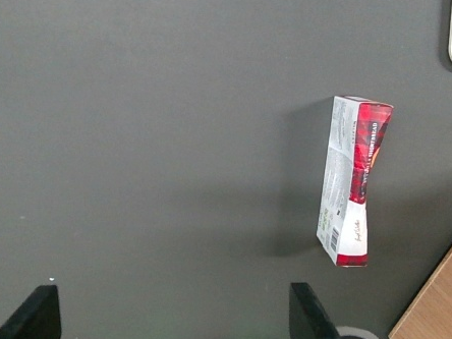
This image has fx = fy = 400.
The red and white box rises 11.1cm from the table.
